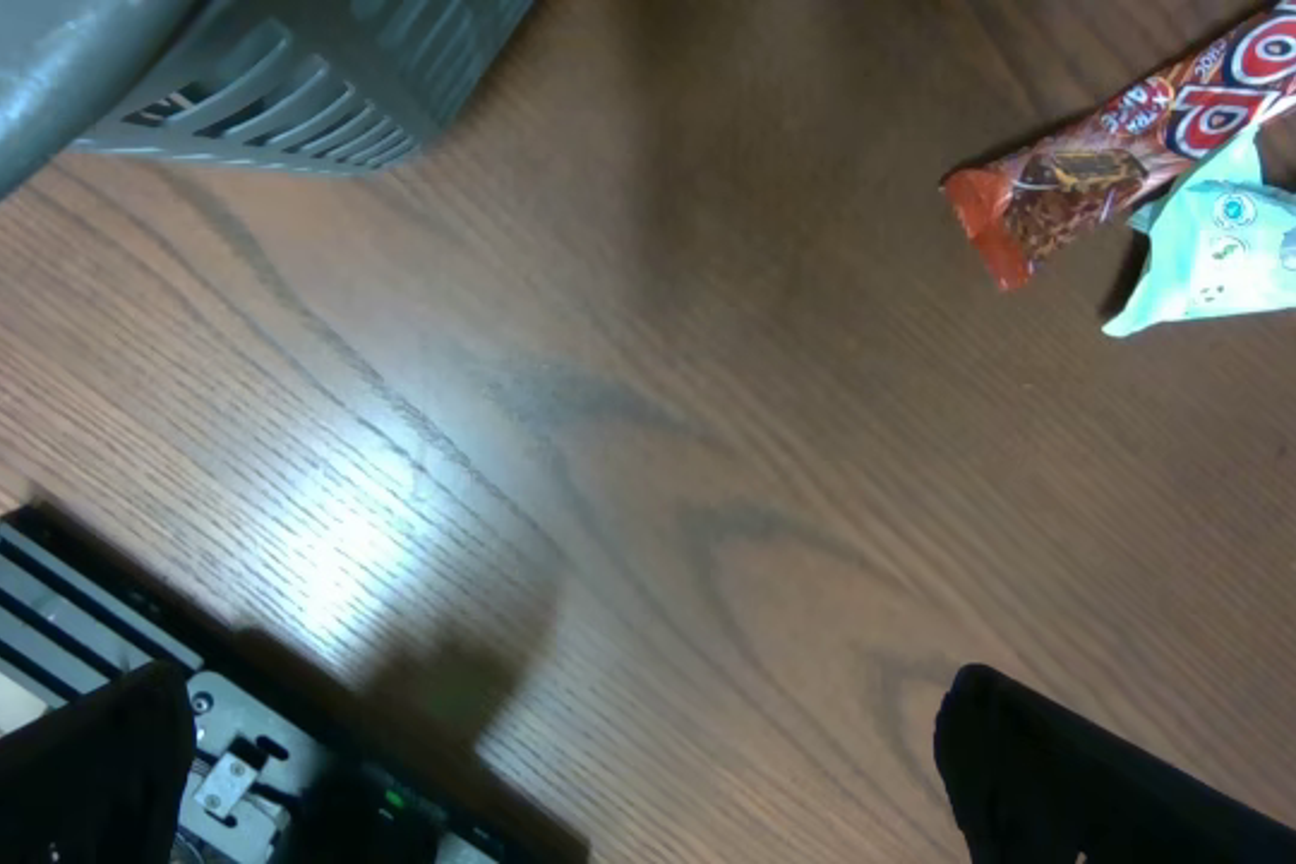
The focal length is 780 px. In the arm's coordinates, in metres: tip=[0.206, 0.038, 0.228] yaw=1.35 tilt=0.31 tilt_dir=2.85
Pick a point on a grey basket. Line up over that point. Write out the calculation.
Grey basket: at (303, 85)
Spot straight below the gripper: (549, 431)
Error right in the image ≈ -0.047 m
Error up in the image ≈ 0.090 m
Image right, in the arm's axes = (cos(yaw), sin(yaw)) = (cos(1.35), sin(1.35)) = (0.219, 0.976)
Image up, in the arm's axes = (-sin(yaw), cos(yaw)) = (-0.976, 0.219)
Move = error right * image right + error up * image up = -0.047 * (0.219, 0.976) + 0.090 * (-0.976, 0.219) = (-0.098, -0.026) m
Goal = tip + move = (0.206, 0.038) + (-0.098, -0.026) = (0.108, 0.012) m
Distance to move = sqrt((-0.098)^2 + (-0.026)^2) = 0.101 m
Lined up already (within 0.02 m)? 0.101 >= 0.02, so no
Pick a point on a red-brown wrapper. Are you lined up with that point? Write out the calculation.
Red-brown wrapper: at (1045, 193)
Spot straight below the gripper: (549, 431)
Error right in the image ≈ 0.195 m
Error up in the image ≈ 0.100 m
Image right, in the arm's axes = (cos(yaw), sin(yaw)) = (cos(1.35), sin(1.35)) = (0.219, 0.976)
Image up, in the arm's axes = (-sin(yaw), cos(yaw)) = (-0.976, 0.219)
Move = error right * image right + error up * image up = 0.195 * (0.219, 0.976) + 0.100 * (-0.976, 0.219) = (-0.055, 0.212) m
Goal = tip + move = (0.206, 0.038) + (-0.055, 0.212) = (0.151, 0.250) m
Distance to move = sqrt((-0.055)^2 + 0.212^2) = 0.219 m
Lined up (within 0.02 m)? 0.219 >= 0.02, so no
